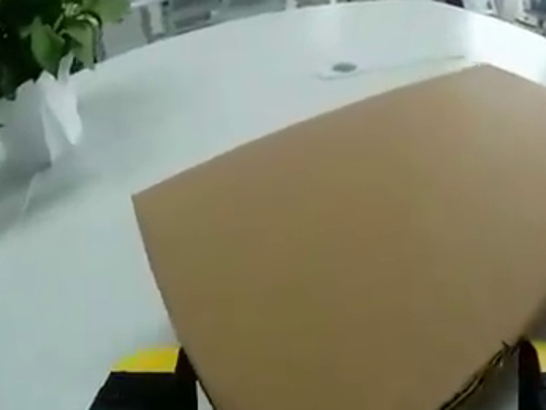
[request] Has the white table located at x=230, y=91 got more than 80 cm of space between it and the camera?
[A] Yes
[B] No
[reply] B
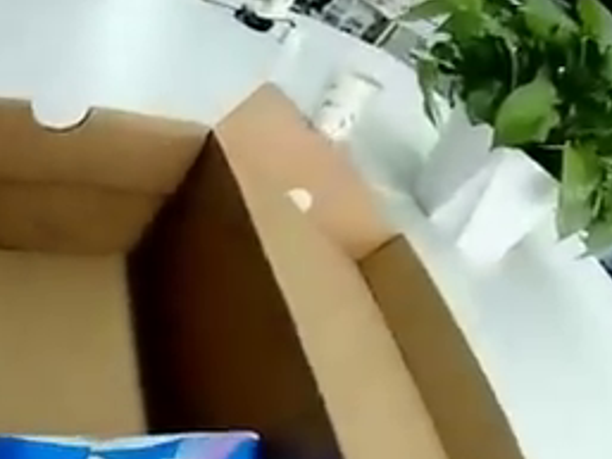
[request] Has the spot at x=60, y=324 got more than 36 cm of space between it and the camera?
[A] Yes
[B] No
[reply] B
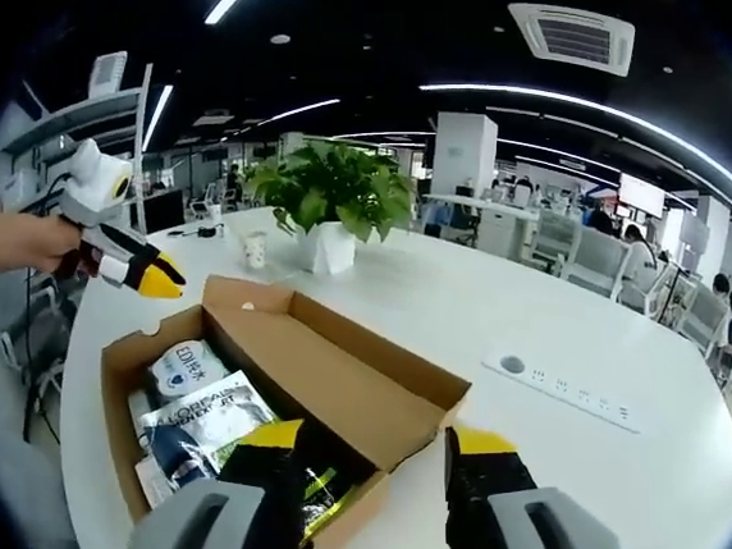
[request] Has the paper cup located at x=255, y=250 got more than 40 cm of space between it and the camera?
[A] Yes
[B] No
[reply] A
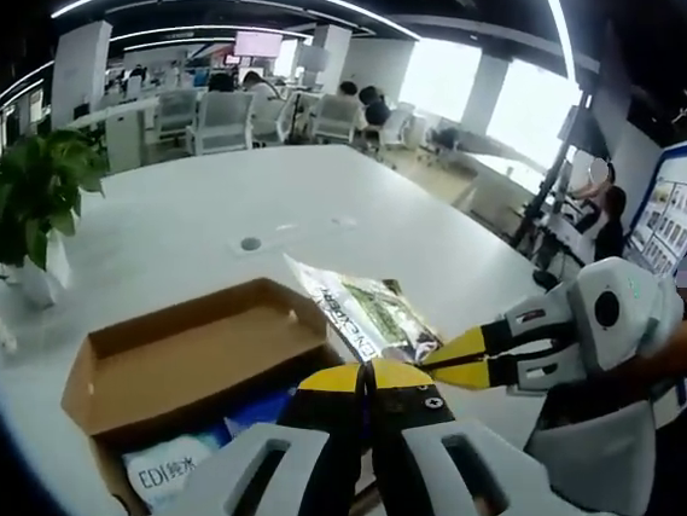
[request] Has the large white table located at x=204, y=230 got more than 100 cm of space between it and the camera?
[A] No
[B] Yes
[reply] A
